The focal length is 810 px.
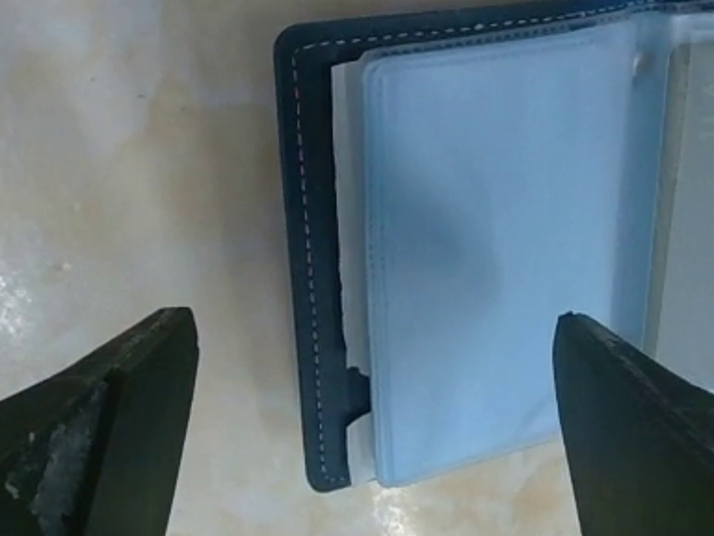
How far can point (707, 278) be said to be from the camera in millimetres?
183

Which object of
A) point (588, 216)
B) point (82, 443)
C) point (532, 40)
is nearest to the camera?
point (82, 443)

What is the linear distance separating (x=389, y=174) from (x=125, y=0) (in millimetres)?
62

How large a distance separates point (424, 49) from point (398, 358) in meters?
0.061

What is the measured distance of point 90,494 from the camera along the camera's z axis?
98mm

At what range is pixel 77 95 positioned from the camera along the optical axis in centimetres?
15.9

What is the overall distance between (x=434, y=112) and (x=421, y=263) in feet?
0.098

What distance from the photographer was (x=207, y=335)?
7.31 inches

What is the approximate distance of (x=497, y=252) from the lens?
0.161 m

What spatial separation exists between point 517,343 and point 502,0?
0.072 metres

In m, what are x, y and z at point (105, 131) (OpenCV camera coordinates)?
(-0.051, -0.028, 0.163)

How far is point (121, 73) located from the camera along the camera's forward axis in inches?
6.25

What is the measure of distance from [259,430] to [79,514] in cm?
10.4

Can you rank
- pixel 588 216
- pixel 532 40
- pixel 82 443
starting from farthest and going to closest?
pixel 588 216 > pixel 532 40 > pixel 82 443

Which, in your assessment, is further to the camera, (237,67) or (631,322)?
(631,322)

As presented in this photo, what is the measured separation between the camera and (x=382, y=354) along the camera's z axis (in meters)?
0.162

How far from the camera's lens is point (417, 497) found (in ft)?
0.702

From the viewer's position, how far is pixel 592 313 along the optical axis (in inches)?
6.97

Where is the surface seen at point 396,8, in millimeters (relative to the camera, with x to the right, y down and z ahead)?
(8, -53, 161)

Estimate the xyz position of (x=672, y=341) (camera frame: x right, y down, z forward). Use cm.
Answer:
(7.4, 1.7, 18.9)

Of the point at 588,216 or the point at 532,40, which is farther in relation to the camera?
the point at 588,216

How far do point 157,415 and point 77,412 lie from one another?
0.030 metres
